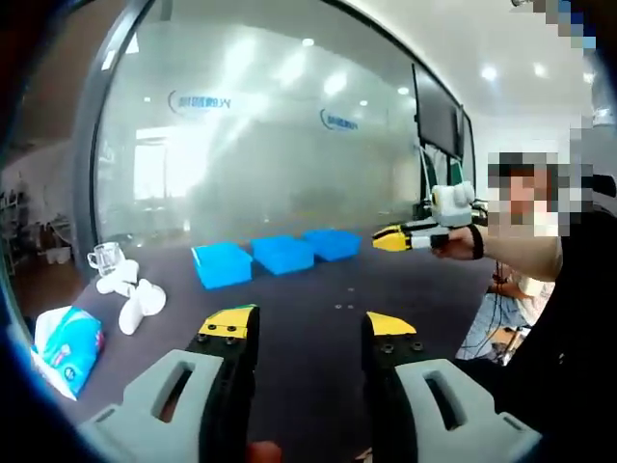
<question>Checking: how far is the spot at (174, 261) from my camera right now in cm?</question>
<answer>Estimated at 54.7 cm.</answer>
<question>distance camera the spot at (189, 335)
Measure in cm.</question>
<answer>Looks like 23.6 cm.</answer>
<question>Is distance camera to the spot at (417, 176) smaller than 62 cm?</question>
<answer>no</answer>
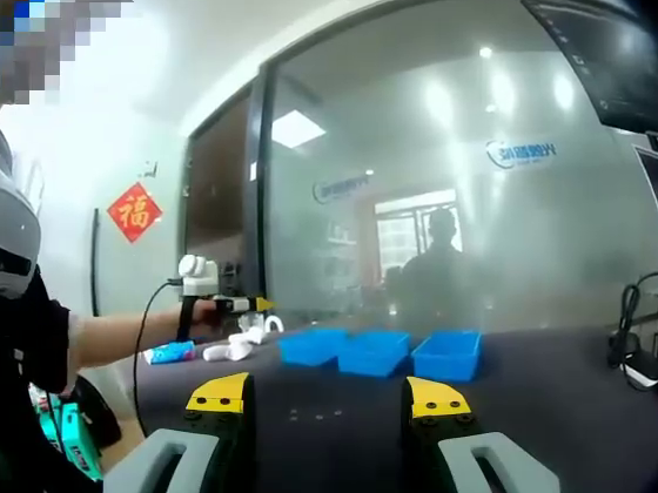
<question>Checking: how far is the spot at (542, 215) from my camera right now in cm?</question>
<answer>Estimated at 49.9 cm.</answer>
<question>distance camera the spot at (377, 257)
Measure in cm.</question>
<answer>Looks like 79.4 cm.</answer>
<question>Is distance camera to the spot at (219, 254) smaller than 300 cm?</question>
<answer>yes</answer>
